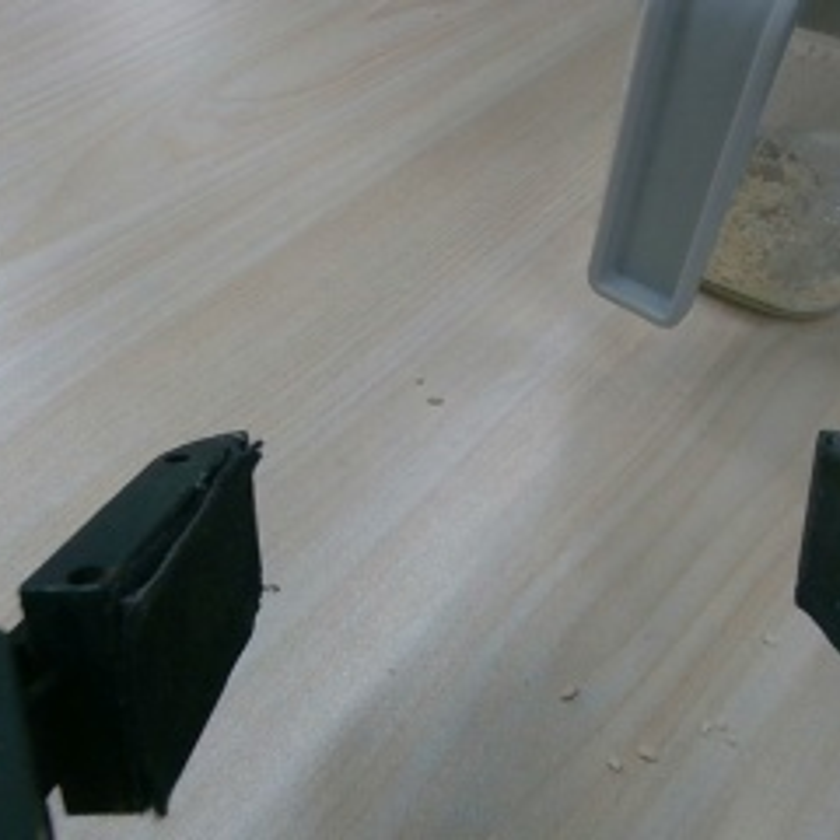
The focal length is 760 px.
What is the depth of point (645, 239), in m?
0.148
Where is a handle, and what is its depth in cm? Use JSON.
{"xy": [712, 43], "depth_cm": 12.1}
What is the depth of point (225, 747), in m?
0.129
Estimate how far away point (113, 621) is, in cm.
6.3
